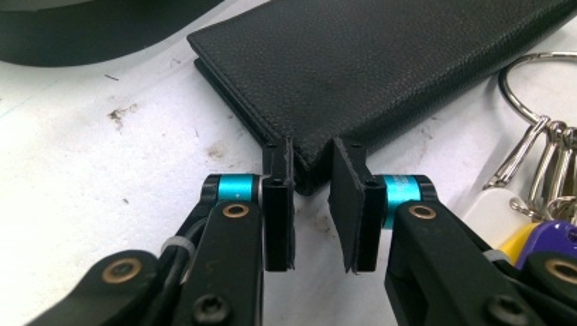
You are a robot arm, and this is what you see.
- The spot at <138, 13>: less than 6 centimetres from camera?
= No
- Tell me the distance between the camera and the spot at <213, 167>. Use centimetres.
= 12.6
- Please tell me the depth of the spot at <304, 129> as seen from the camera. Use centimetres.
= 10.2
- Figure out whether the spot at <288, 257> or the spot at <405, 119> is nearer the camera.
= spot at <288, 257>
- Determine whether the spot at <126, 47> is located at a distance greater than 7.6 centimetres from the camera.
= Yes
